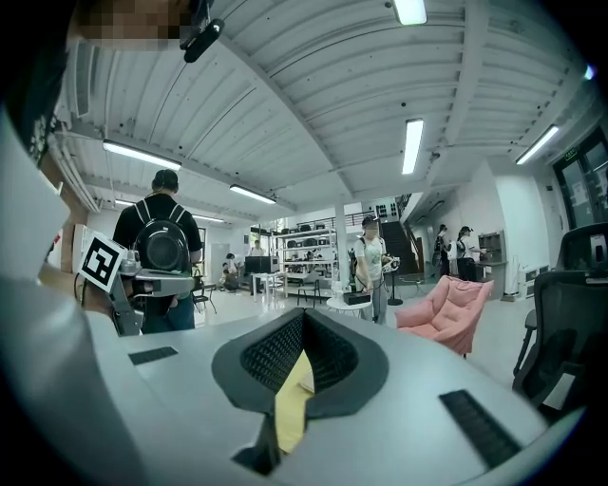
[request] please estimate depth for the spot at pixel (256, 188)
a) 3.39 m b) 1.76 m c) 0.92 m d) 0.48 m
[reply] a) 3.39 m
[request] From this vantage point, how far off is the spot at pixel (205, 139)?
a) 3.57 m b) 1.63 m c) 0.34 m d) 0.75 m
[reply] b) 1.63 m
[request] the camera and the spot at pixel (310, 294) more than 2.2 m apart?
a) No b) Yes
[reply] b) Yes
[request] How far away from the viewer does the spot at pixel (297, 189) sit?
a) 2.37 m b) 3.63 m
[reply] b) 3.63 m
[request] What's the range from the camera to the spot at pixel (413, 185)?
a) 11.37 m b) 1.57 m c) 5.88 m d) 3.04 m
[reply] d) 3.04 m
